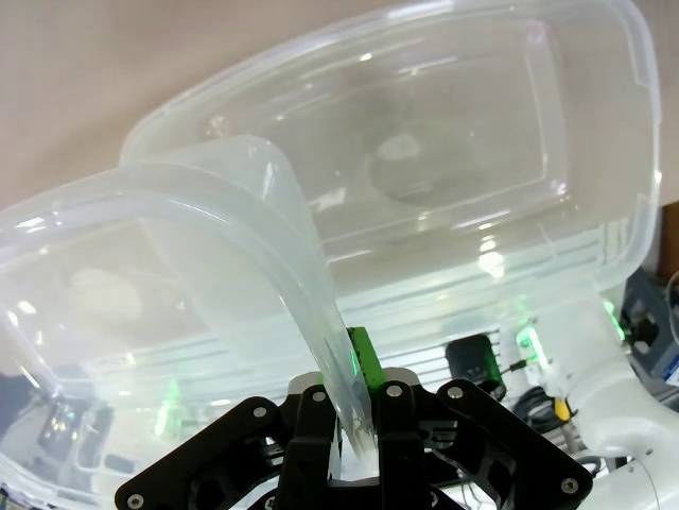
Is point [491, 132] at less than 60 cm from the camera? yes
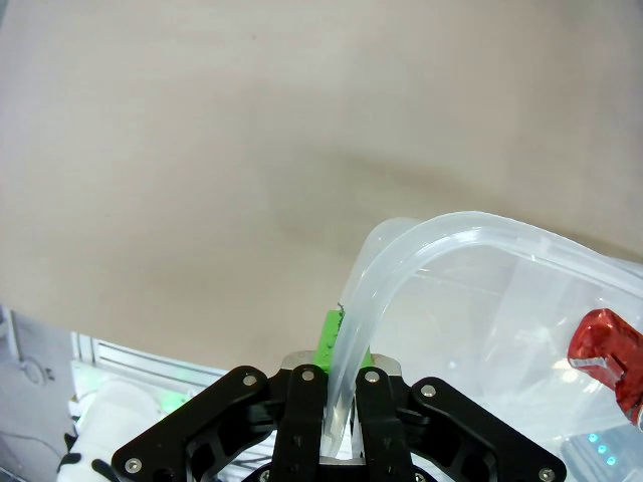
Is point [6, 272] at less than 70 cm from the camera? yes
